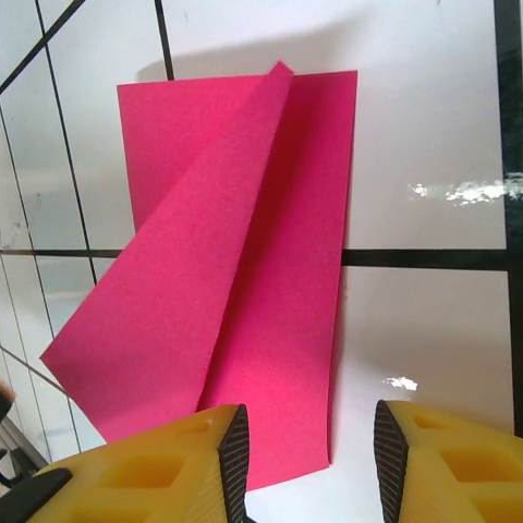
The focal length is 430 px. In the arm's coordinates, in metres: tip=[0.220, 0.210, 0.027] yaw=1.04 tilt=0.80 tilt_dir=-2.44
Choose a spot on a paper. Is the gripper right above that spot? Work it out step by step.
Paper: at (257, 351)
Where the gripper would land: (363, 393)
Error right in the picture: about -0.033 m
Error up in the picture: about 0.004 m
Picture right, in the arm's axes = (cos(yaw), sin(yaw)) = (cos(1.04), sin(1.04)) = (0.506, 0.862)
Picture up, in the arm's axes = (-sin(yaw), cos(yaw)) = (-0.862, 0.506)
Move = error right * picture right + error up * picture up = -0.033 * (0.506, 0.862) + 0.004 * (-0.862, 0.506) = (-0.020, -0.026) m
Target = tip + move = (0.220, 0.210) + (-0.020, -0.026) = (0.200, 0.184) m
Distance to move = sqrt((-0.020)^2 + (-0.026)^2) = 0.033 m
Lined up (within 0.02 m)? 0.033 >= 0.02, so no
